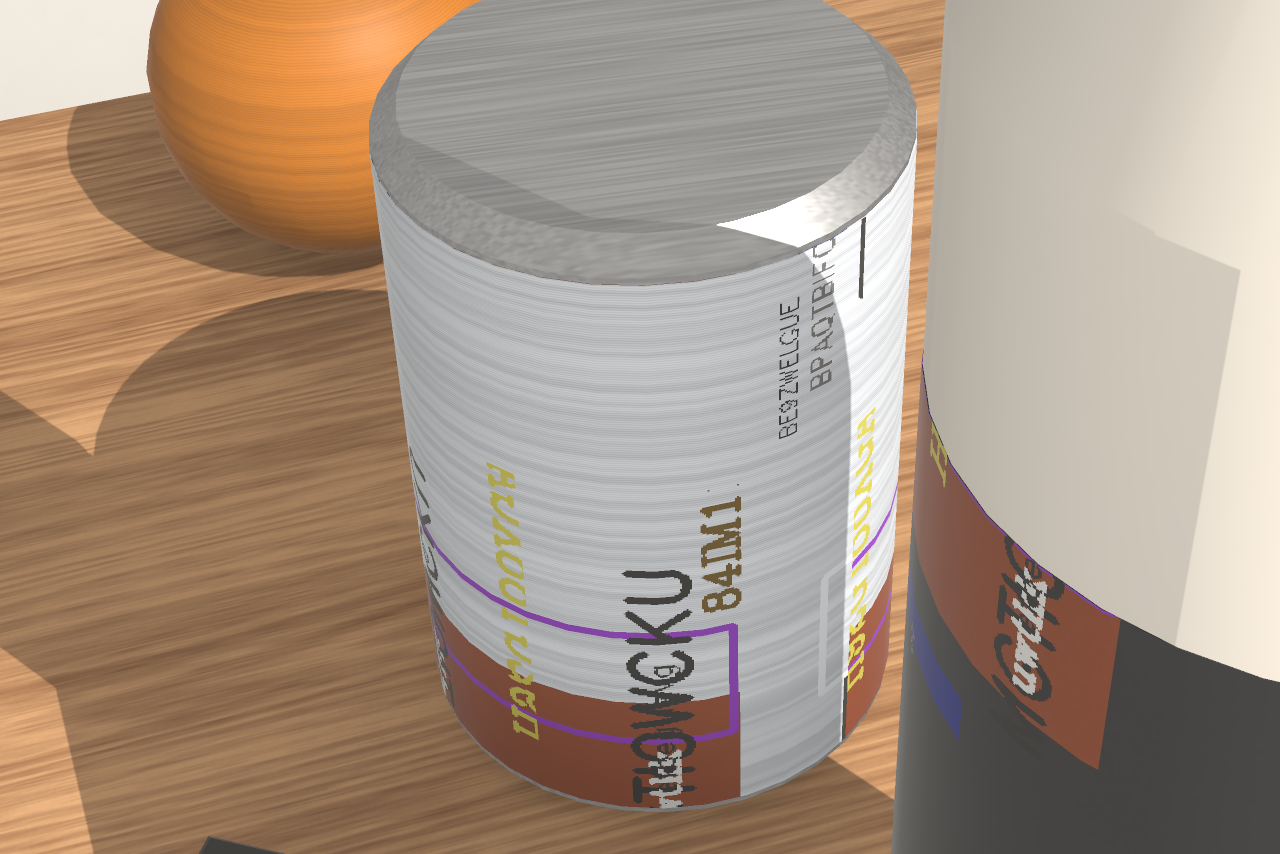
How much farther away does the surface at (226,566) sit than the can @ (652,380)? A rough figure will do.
11 centimetres

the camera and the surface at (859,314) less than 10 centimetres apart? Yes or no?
No

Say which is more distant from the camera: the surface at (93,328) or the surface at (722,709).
The surface at (93,328)

